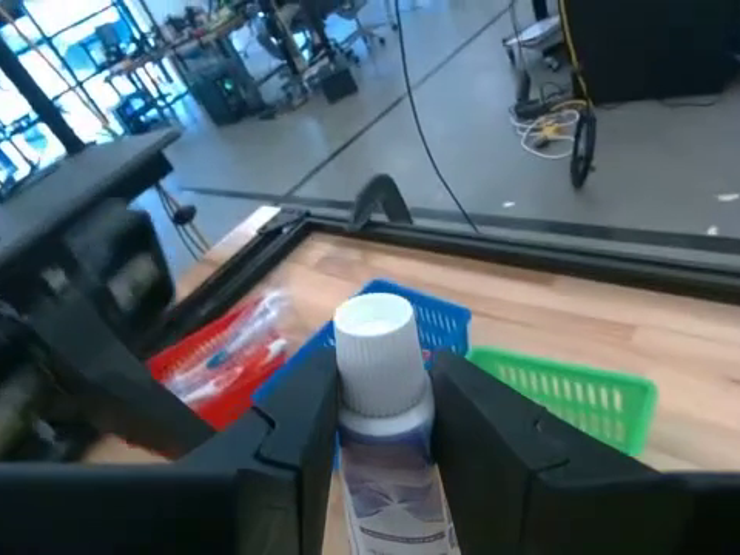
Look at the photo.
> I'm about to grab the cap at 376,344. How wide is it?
1.5 centimetres
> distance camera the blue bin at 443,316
39.5 centimetres
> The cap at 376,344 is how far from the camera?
9.0 centimetres
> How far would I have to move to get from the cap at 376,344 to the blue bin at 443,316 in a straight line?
31.5 centimetres
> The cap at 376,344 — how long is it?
2.4 centimetres
